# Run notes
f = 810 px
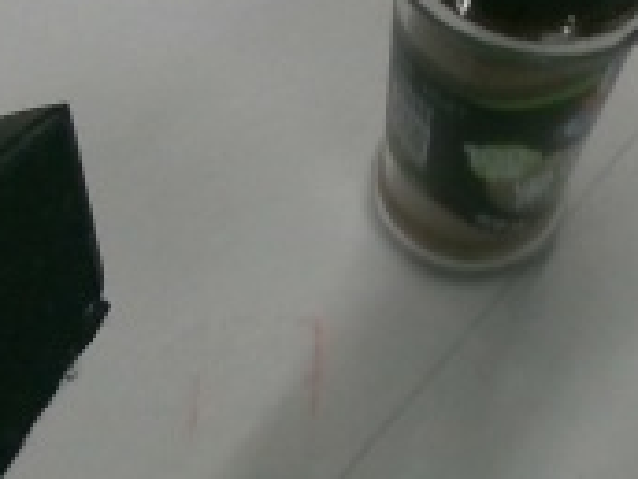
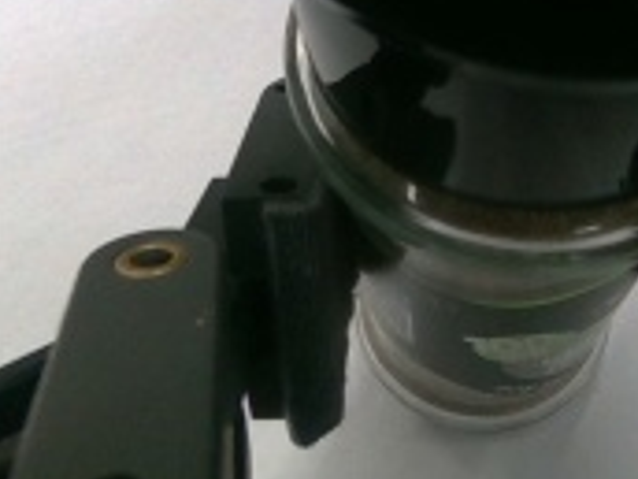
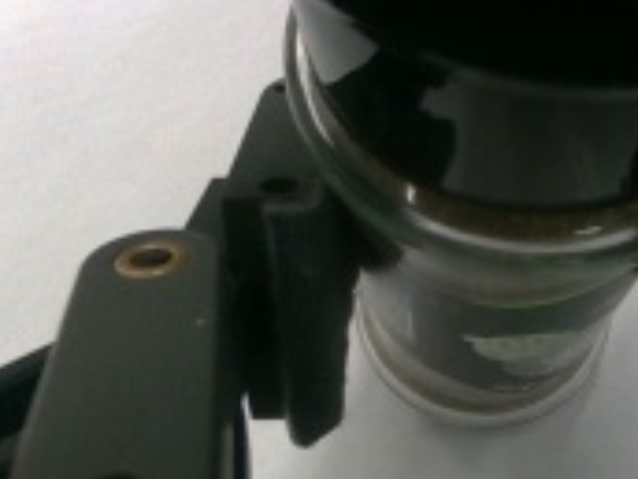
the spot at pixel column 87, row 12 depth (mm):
176
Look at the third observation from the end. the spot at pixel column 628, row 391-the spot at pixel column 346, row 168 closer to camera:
spot at pixel column 628, row 391
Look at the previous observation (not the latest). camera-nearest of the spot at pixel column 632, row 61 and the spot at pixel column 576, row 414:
spot at pixel column 632, row 61
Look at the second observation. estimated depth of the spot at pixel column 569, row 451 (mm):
126
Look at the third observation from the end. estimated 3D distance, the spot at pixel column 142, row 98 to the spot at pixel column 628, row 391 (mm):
123
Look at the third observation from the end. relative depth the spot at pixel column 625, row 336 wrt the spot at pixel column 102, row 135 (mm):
-27
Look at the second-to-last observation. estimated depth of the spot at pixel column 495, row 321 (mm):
74
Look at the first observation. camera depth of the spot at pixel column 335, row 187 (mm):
177
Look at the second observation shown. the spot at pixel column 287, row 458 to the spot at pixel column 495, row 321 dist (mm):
68
